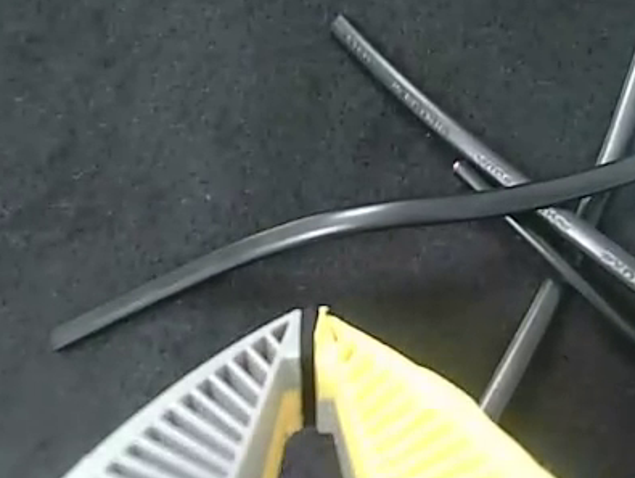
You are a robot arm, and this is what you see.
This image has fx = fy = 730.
| measured depth of the surface at (214, 370) (inches) | 4.4 |
| measured depth of the surface at (79, 290) (inches) | 6.1 |
| measured depth of the surface at (452, 198) (inches) | 5.6 |
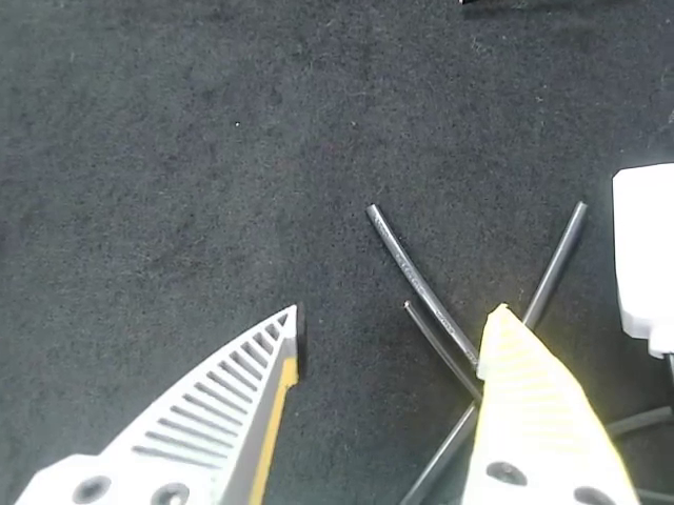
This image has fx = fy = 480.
| measured depth of the surface at (262, 229) (inches) | 6.9 |
| measured depth of the surface at (105, 314) (inches) | 6.8 |
| measured depth of the surface at (340, 451) (inches) | 6.2 |
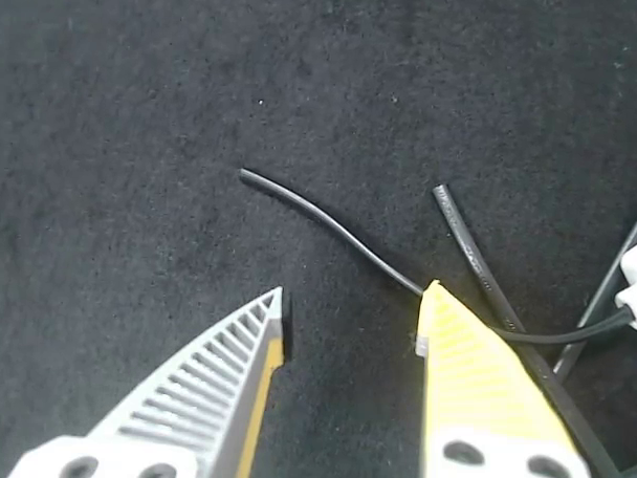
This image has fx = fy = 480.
| measured depth of the surface at (94, 46) (inches) | 6.6 |
| measured depth of the surface at (331, 341) (inches) | 6.1 |
| measured depth of the surface at (233, 129) (inches) | 6.4 |
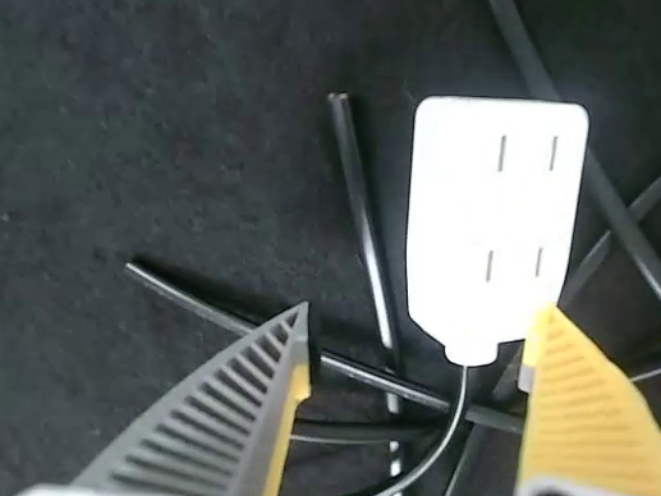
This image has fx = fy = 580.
| measured depth of the surface at (613, 274) (inches) | 5.3 |
| measured depth of the surface at (611, 404) (inches) | 3.7 |
| measured depth of the surface at (173, 373) (inches) | 6.1 |
